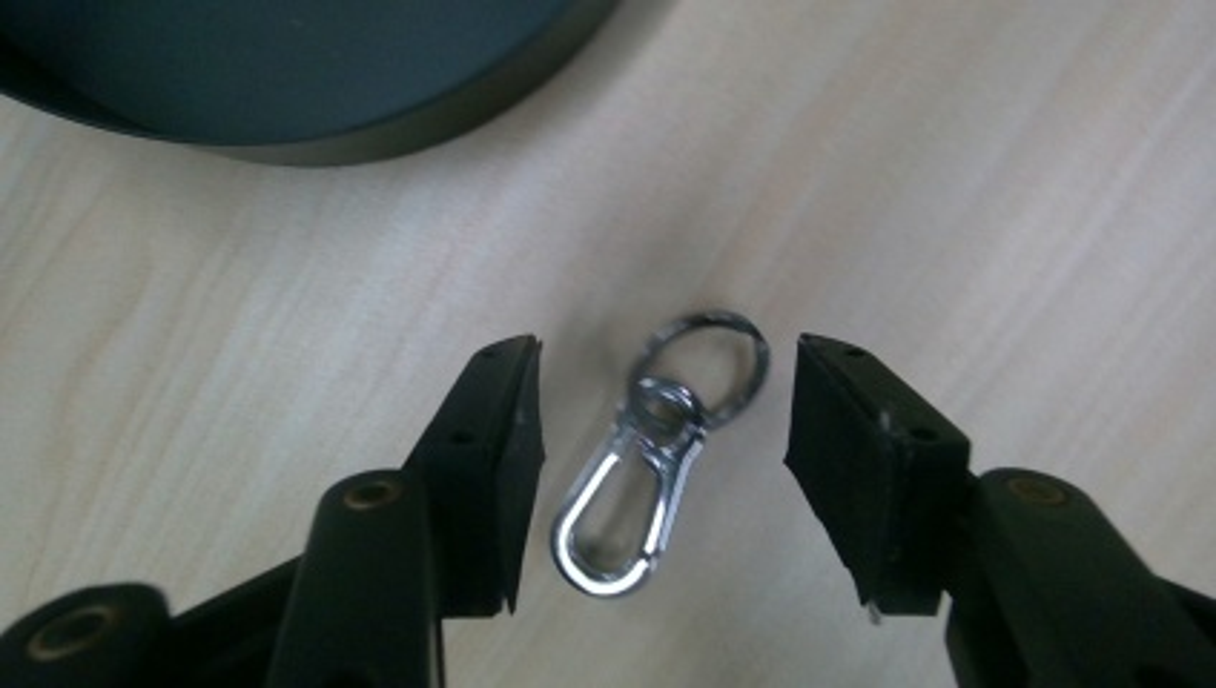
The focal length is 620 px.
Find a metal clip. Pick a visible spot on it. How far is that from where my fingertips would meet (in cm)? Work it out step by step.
Where the fingertips would meet: at (661, 385), depth ≈ 11.4 cm
Metal clip: at (663, 422), depth ≈ 13.4 cm
Ahead = object depth - fingertip depth = 13.4 - 11.4 = 2.0 cm
Right of the fingertips ≈ 0.2 cm
Down from the fingertips ≈ 0.9 cm
Total distance = sqrt(ahead^2 + right^2 + down^2) = sqrt(2.0^2 + 0.2^2 + 0.9^2) = 2.2 cm
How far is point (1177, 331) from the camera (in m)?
0.136
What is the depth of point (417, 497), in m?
0.066
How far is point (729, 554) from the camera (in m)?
0.139
